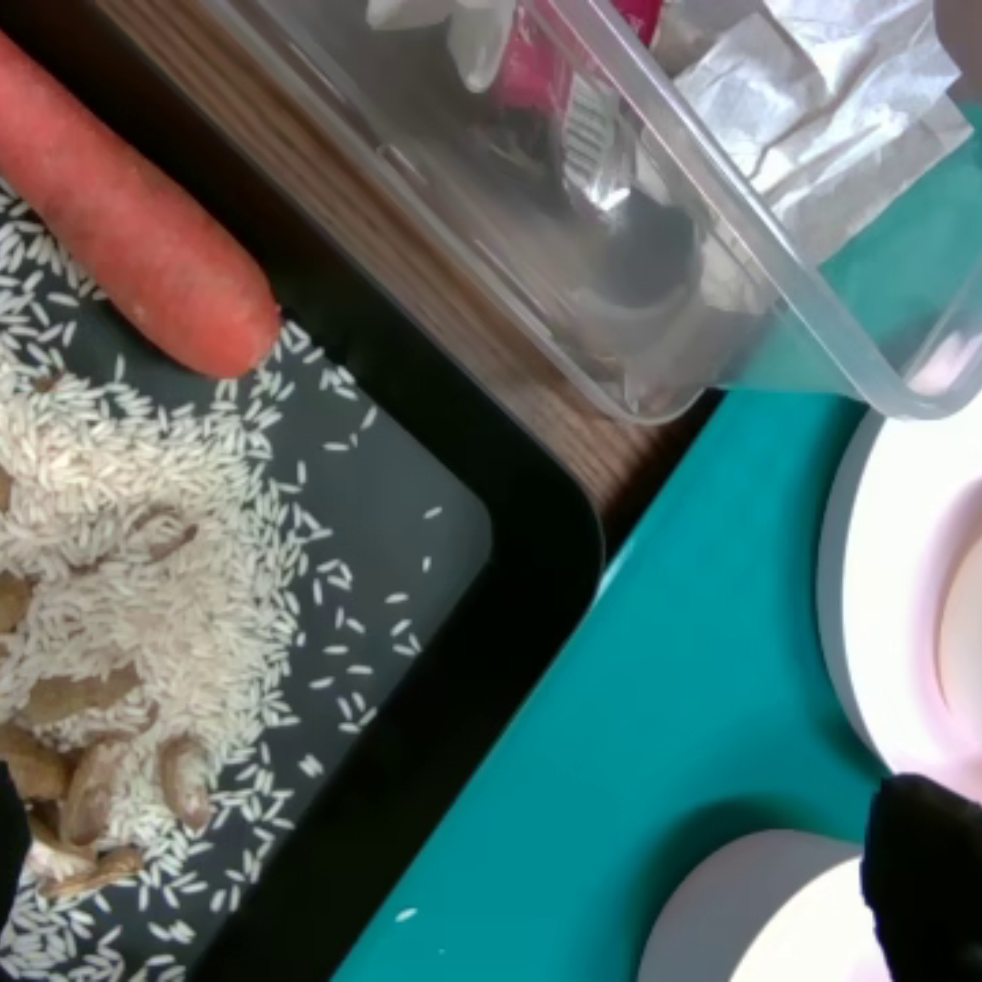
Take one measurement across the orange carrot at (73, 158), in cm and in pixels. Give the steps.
Physical size ≈ 2.2 cm
Edge pixels: (30, 203), (105, 127)
Size in the image = √((105 - 30)² + (203 - 127)²) = 107 px
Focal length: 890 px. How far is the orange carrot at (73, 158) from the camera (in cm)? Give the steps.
Depth = focal length · physical size / size in the image = 890 · 2.2 / 107 = 18.3 cm
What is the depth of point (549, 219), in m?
0.24
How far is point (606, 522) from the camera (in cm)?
27.4
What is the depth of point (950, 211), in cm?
22.6
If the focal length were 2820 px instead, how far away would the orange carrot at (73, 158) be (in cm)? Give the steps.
Depth = focal length · physical size / size in the image = 2820 · 2.2 / 107 = 58.0 cm
